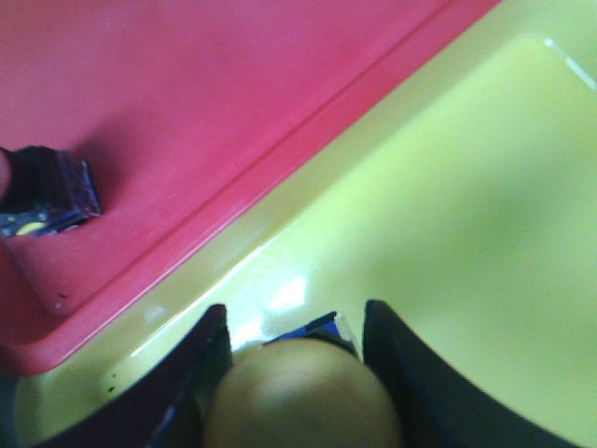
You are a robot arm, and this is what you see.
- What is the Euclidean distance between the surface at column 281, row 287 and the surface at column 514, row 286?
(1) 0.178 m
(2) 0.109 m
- (2)
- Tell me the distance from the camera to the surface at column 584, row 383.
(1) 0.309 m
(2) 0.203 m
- (2)
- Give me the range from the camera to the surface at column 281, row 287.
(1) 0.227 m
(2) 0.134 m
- (1)
